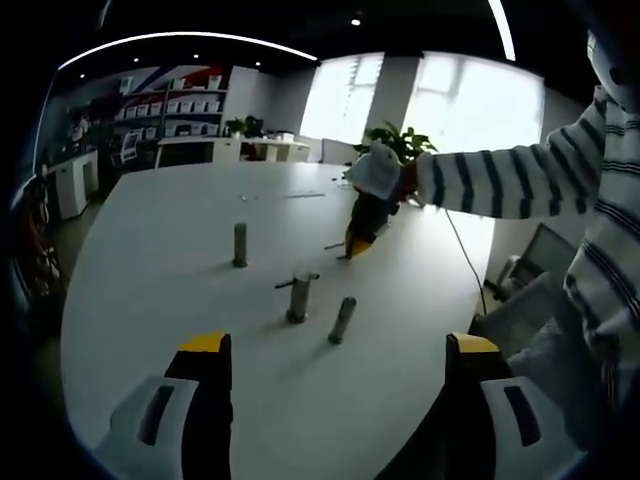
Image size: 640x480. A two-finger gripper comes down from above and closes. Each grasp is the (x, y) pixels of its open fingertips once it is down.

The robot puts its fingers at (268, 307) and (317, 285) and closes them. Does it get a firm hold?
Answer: Yes

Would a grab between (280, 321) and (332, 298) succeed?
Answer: No

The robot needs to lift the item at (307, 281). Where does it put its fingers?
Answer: [[262, 305], [324, 288]]

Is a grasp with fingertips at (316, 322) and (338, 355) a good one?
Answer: No

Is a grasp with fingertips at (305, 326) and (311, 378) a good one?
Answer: No

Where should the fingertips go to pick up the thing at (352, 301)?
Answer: [[315, 313], [370, 326]]

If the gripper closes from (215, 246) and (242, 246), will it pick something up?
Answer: No

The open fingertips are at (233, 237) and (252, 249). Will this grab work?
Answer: Yes

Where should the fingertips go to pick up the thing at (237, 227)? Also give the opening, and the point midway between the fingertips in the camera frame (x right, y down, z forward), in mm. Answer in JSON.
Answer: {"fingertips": [[227, 244], [253, 244]], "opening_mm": 39, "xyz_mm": [-138, -1, 286]}

